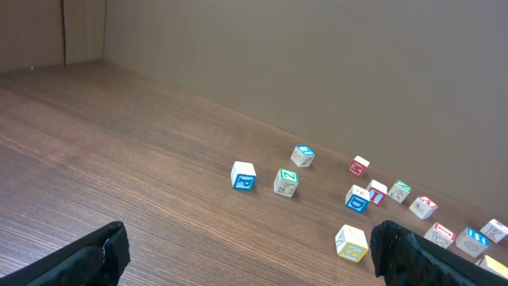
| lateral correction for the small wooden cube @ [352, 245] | right by 12.6 centimetres |
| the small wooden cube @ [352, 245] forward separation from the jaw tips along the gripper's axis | 16.9 centimetres |
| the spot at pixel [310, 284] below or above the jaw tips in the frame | below |
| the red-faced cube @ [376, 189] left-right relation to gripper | right |
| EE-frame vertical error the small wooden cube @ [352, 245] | down by 19.2 centimetres |
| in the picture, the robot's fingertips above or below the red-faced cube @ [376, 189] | below |
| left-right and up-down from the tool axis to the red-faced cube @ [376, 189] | right by 22.3 centimetres, down by 21.0 centimetres |
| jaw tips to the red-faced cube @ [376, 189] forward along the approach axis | 31.5 centimetres |
